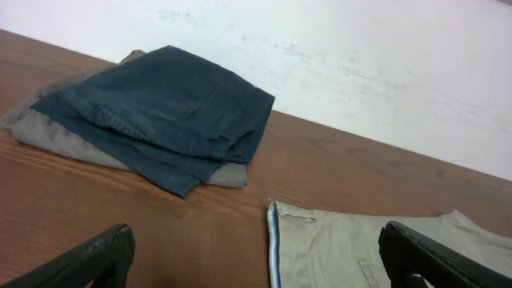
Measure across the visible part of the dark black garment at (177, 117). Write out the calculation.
True size ≈ 27.5 cm
Edge pixels: (102, 72), (249, 161)
Size in the image = √((249 - 102)² + (161 - 72)²) = 172 px
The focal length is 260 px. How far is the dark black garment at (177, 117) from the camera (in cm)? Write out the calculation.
Depth = focal length × true size / size in the image = 260 × 27.5 / 172 = 41.6 cm
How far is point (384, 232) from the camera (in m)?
0.091
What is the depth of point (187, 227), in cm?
28.4
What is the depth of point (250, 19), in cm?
51.8
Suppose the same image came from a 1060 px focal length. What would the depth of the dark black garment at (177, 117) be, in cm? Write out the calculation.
Depth = focal length × true size / size in the image = 1060 × 27.5 / 172 = 169.5 cm
